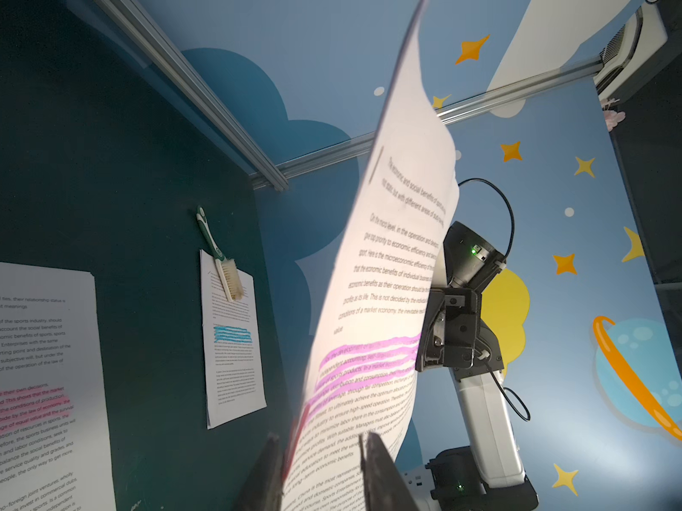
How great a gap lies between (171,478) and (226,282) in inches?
12.39

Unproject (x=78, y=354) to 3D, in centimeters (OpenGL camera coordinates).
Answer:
(-27.6, -9.6, -27.8)

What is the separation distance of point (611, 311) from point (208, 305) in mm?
912

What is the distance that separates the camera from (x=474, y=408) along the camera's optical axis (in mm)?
360

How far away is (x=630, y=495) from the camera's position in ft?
2.174

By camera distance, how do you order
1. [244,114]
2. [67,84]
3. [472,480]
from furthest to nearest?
[244,114]
[472,480]
[67,84]

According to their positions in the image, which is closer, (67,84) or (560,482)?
(67,84)

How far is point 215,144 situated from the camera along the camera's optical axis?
26.73 inches

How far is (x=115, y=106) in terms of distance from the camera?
1.341 ft

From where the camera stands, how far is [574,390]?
70.4cm

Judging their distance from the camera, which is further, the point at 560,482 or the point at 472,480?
the point at 560,482

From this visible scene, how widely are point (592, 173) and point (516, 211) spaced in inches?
7.31

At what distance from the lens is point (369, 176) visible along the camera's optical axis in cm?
9.0

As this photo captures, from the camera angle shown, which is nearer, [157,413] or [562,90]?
[157,413]

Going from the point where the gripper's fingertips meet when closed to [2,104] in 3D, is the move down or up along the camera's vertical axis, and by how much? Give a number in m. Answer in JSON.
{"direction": "up", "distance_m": 0.197}

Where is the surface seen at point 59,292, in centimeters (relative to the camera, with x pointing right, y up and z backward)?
(-29.0, -3.5, -27.5)

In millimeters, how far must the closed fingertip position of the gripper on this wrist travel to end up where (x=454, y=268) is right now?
263

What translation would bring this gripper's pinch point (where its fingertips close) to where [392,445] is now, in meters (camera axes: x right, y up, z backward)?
(0.034, -0.042, -0.064)

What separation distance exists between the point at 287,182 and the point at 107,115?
19.46 inches

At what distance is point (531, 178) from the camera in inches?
30.53

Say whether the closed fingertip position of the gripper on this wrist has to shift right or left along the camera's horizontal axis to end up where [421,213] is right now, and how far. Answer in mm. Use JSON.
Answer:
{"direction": "right", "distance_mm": 40}

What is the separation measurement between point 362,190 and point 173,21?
1.735ft

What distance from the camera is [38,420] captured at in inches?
9.08

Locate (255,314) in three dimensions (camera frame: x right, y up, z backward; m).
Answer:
(-0.211, -0.137, -0.685)

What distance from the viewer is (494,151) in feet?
2.610

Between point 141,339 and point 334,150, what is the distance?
2.153 ft

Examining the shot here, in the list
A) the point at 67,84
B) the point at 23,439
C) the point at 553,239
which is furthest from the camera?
the point at 553,239
